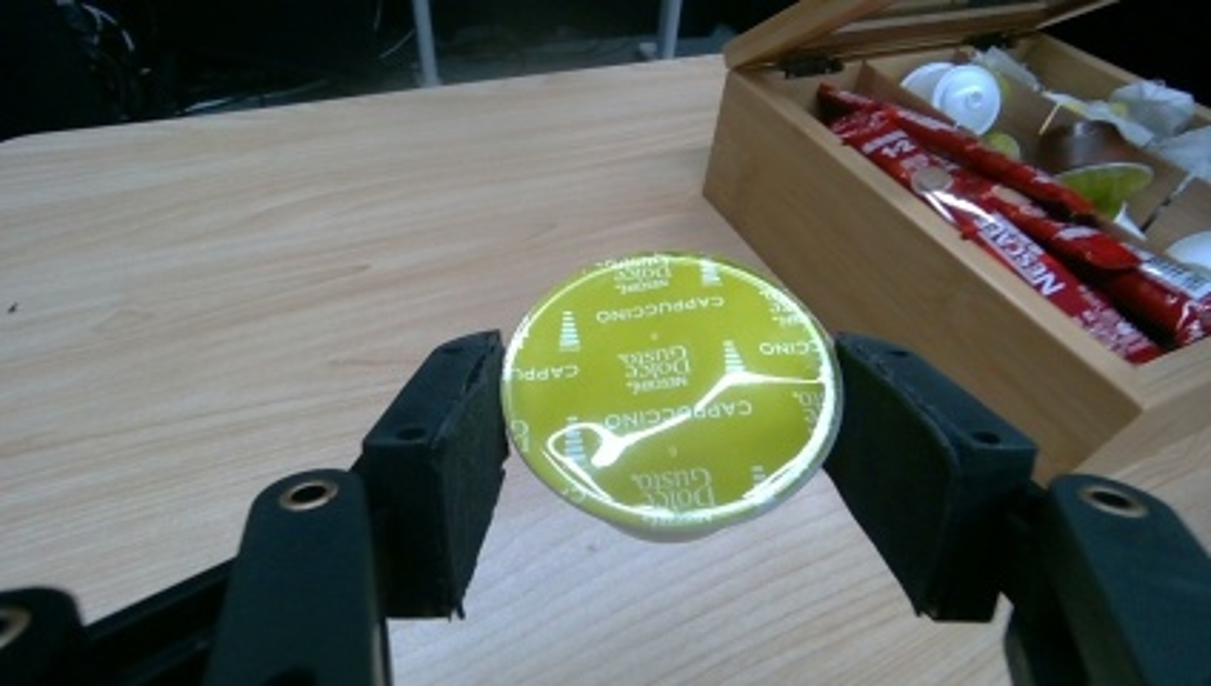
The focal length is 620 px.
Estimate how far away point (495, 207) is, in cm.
34.2
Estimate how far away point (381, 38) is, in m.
1.76
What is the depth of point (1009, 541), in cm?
6.4
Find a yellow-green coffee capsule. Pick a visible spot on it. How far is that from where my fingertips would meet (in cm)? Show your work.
Where the fingertips would meet: at (658, 384), depth ≈ 11.4 cm
Yellow-green coffee capsule: at (672, 390), depth ≈ 8.5 cm
Ahead = object depth − fingertip depth = 8.5 − 11.4 = -2.9 cm
Right of the fingertips ≈ 0.0 cm
Down from the fingertips ≈ -0.1 cm
Total distance = √(ahead² + right² + down²) = √((-2.9)² + 0.0² + (-0.1)²) = 2.9 cm
